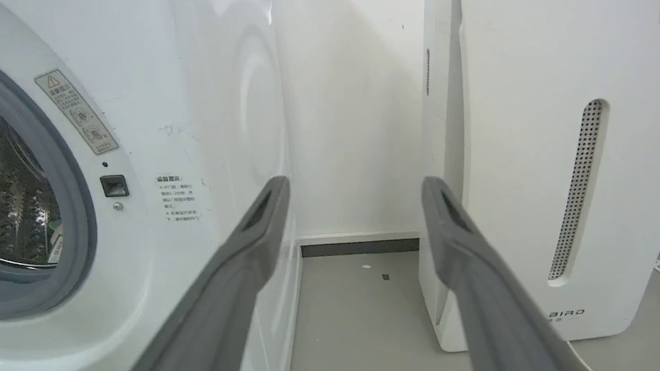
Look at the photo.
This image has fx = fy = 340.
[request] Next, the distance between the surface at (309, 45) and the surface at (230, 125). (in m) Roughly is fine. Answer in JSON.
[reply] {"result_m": 0.44}
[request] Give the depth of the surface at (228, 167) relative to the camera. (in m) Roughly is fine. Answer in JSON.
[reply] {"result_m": 0.35}
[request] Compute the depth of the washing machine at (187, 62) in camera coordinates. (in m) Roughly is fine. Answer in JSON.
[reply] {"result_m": 0.27}
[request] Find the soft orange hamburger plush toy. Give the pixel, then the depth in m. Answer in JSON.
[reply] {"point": null, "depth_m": null}
